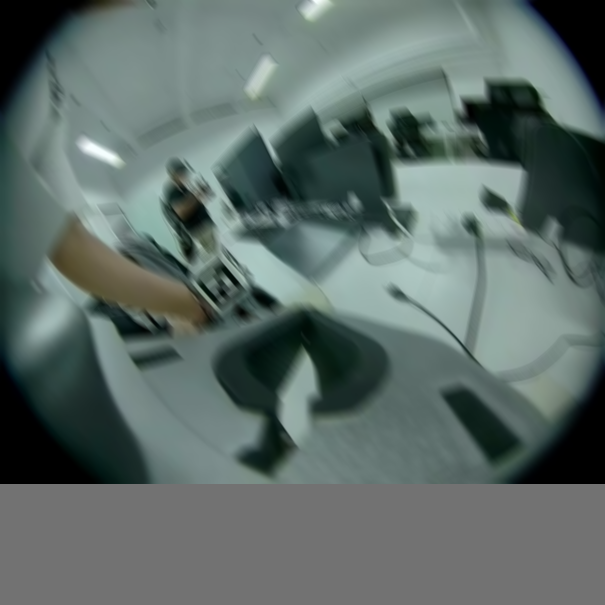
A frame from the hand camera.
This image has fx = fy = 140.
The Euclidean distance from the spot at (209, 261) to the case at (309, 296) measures 20 cm.
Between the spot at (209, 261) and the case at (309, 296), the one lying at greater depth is the case at (309, 296).
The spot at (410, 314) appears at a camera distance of 19 cm.
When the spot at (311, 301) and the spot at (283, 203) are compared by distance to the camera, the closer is the spot at (311, 301).
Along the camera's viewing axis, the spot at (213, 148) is 312 cm out.
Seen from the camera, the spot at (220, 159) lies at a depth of 326 cm.
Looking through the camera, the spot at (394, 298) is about 23 cm away.
